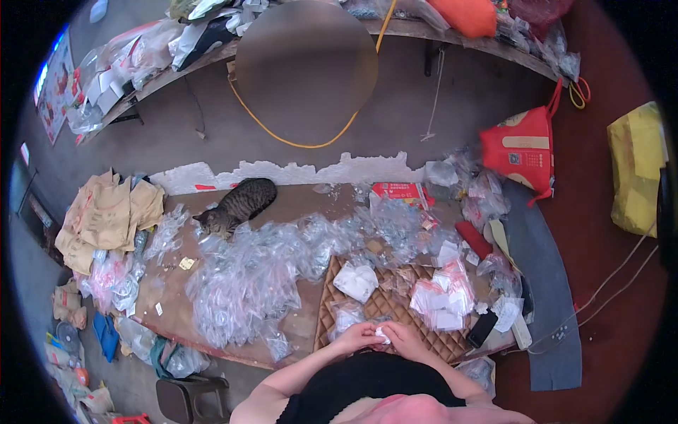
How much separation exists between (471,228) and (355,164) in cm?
62.6

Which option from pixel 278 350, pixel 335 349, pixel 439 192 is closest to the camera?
pixel 335 349

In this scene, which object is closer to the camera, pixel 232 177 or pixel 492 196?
pixel 492 196

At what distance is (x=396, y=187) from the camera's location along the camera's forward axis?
1066 millimetres

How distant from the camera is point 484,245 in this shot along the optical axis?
79.2 centimetres

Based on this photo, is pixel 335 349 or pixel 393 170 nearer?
pixel 335 349

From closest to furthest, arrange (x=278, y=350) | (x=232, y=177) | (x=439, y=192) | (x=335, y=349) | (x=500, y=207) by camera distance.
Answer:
(x=335, y=349), (x=278, y=350), (x=500, y=207), (x=439, y=192), (x=232, y=177)

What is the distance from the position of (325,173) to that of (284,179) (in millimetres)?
218

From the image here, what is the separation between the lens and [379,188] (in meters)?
1.056

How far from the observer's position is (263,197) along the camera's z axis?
1003mm

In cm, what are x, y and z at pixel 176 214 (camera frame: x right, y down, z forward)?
(-104.4, -1.7, 107.0)

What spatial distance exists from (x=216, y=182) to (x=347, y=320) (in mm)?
1046

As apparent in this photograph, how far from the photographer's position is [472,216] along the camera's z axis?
85.5 cm

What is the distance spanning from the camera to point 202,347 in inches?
25.28

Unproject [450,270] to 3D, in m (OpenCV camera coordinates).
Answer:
(0.426, 0.212, 0.769)

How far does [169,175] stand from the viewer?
3.462 feet

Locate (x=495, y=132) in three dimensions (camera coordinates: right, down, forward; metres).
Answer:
(0.559, -0.310, 0.608)

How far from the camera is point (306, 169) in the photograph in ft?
3.465

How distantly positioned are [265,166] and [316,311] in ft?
2.456

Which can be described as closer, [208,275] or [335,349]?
[335,349]

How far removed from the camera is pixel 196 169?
1.033 meters

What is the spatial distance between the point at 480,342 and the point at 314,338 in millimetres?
605

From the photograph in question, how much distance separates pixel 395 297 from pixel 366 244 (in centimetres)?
24.9
